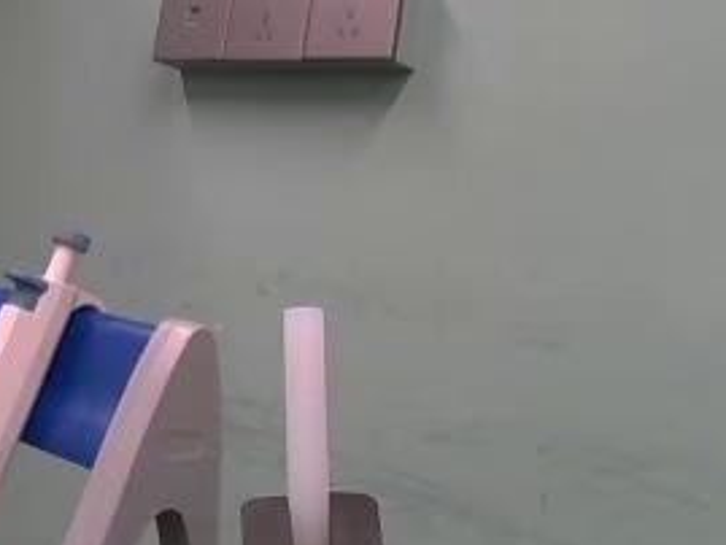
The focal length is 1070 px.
Which is closer: point x=184, y=522, point x=516, y=281?
Answer: point x=184, y=522
Which is closer: point x=244, y=103, point x=554, y=192?
Answer: point x=554, y=192
Determine the distance from point x=244, y=103 to point x=546, y=505. I need it in millimetres.
Answer: 430
How far is point x=613, y=298 from where the picture was taken? I need it in millimetres.
Answer: 763
Range to point x=473, y=516? I need it in millimetres.
Answer: 803
Give me the depth of point x=546, y=505. I need it in millimetres.
Answer: 774
Judging from the image, how far is point x=473, y=516 from point x=184, y=522? I need it in millimetres.
Answer: 363
